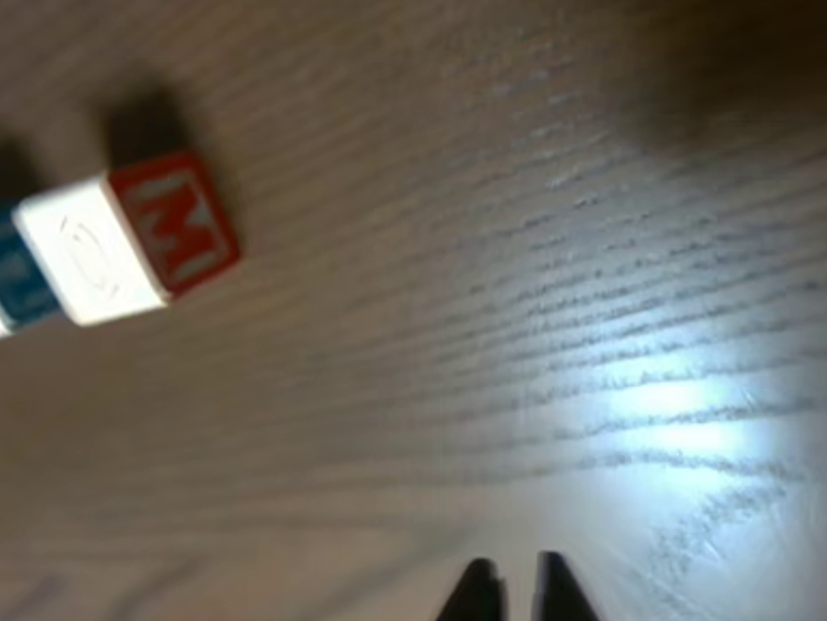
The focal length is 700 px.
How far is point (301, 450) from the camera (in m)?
0.205
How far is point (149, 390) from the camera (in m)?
0.213
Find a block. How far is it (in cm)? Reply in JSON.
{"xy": [127, 233], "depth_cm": 14.9}
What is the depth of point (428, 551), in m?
0.208
